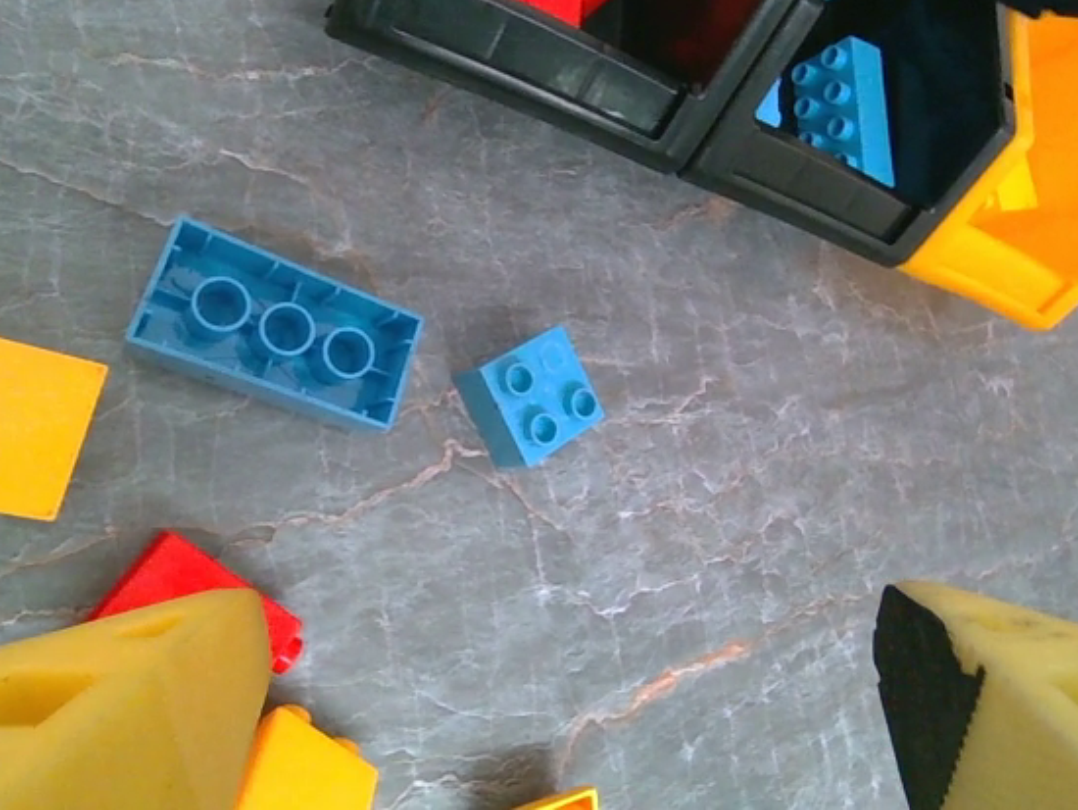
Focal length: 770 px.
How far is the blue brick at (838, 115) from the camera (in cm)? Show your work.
Real span ≈ 3.6 cm
Edges: (797, 120), (886, 111)
Span in pixels = sqrt((886 - 797)^2 + (120 - 111)^2) = 89 px
Distance = focal length * real span / span in pixels = 770 * 3.6 / 89 = 31.1 cm
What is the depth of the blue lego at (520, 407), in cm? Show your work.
Real span ≈ 3.5 cm
Edges: (479, 427), (585, 376)
Span in pixels = sqrt((585 - 479)^2 + (427 - 376)^2) = 118 px
Distance = focal length * real span / span in pixels = 770 * 3.5 / 118 = 22.8 cm
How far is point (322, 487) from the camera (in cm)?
20.6
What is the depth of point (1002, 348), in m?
0.410
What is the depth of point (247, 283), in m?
0.192
